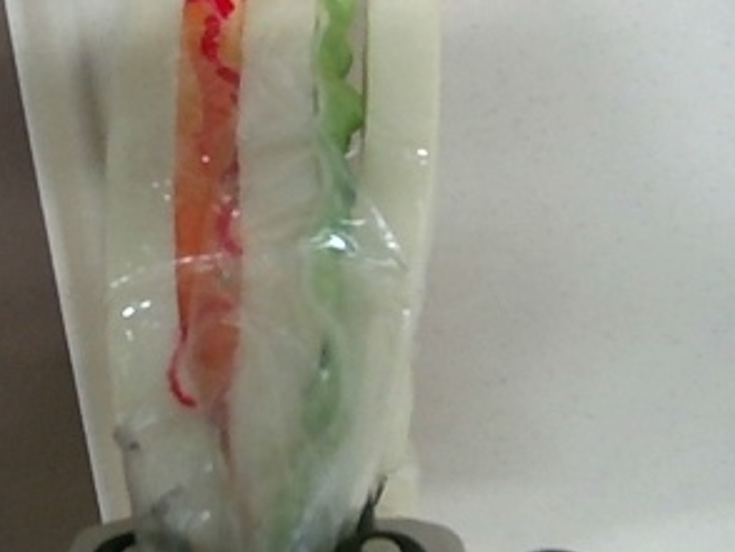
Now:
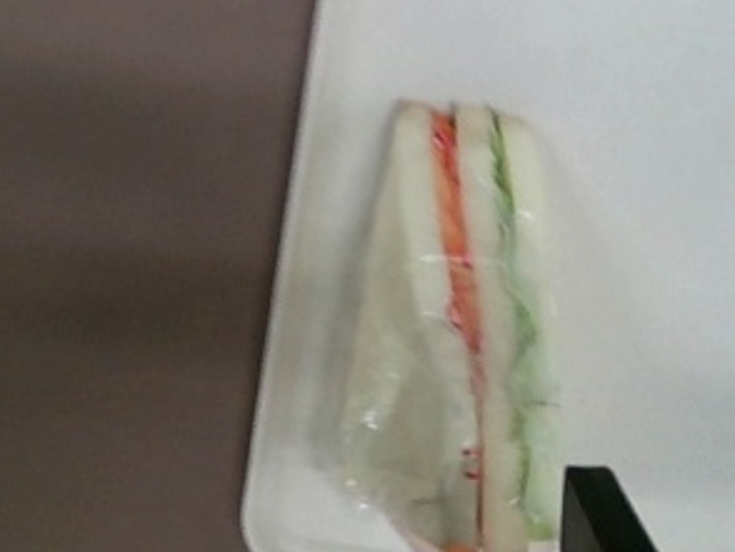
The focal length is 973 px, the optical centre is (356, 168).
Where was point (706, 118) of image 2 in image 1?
out of view
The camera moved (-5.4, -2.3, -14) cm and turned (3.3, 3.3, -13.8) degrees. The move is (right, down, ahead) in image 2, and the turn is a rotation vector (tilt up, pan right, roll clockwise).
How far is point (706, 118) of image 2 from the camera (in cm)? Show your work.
In image 1: out of view, so can't triangulate
Estimated depth ~ 33.9 cm
